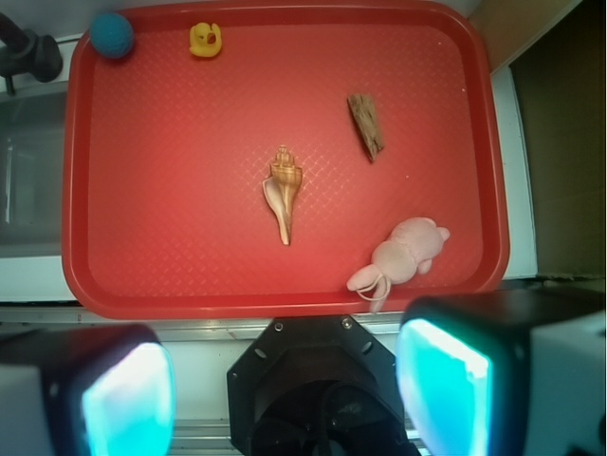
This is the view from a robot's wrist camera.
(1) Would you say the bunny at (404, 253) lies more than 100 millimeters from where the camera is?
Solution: yes
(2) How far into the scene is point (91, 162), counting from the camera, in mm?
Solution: 286 millimeters
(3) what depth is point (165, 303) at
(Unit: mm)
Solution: 272 millimeters
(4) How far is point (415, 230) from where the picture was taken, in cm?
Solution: 25.7 centimeters
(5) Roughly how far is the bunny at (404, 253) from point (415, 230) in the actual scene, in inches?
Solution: 0.9 inches
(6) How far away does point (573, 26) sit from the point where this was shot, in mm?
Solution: 219 millimeters
